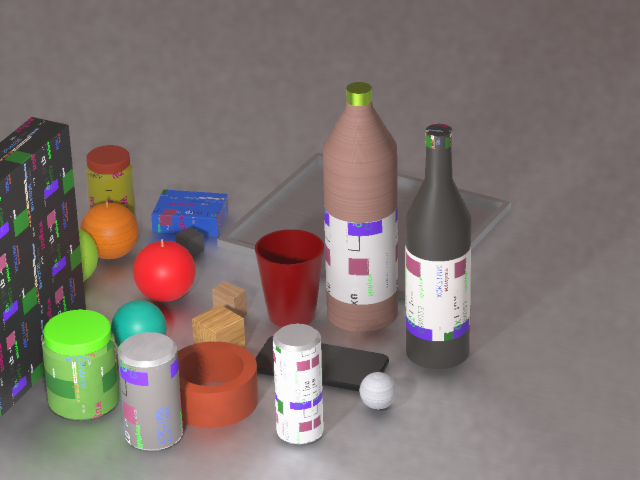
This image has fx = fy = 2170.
**How far does the block at (219, 327) lie from the point of view of this shot?
[1] 3.1 feet
[2] 6.0 feet
[3] 4.3 feet
[4] 8.4 feet**
[4] 8.4 feet

**What is the depth value of the ball at (378, 390)?
[1] 8.1 feet
[2] 3.8 feet**
[1] 8.1 feet

**Distance from camera to the spot at pixel (601, 52) minus distance to the spot at pixel (95, 320): what is it?
[1] 2.6 feet
[2] 1.5 feet**
[1] 2.6 feet

**Distance of the ball at (378, 390) relative to the spot at pixel (213, 381)?
[1] 1.1 feet
[2] 0.7 feet**
[2] 0.7 feet

**What distance is the jar at (80, 365) from the camera at?
[1] 8.0 feet
[2] 12.3 feet
[3] 18.7 feet
[4] 28.5 feet**
[1] 8.0 feet

**Does the spot at pixel (385, 203) fall at a range of less than 4 feet from the camera?
[1] No
[2] Yes**
[1] No

**I want to know how far the jar at (80, 365) is from the block at (219, 327).
[1] 0.5 feet
[2] 0.7 feet
[3] 0.3 feet
[4] 0.9 feet**
[2] 0.7 feet

